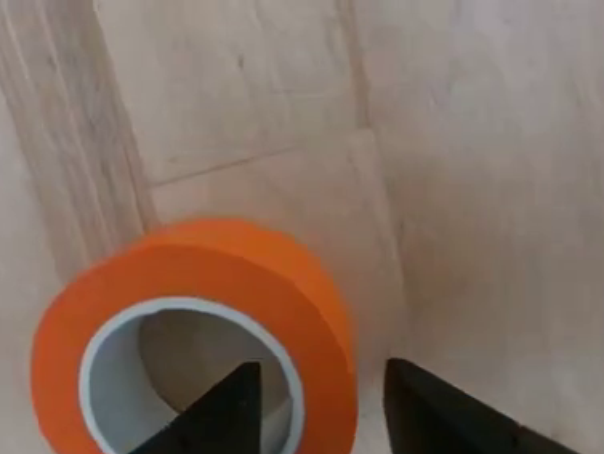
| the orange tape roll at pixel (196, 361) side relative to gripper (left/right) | Left. |
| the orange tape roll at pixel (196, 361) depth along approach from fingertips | 0.7 centimeters. |
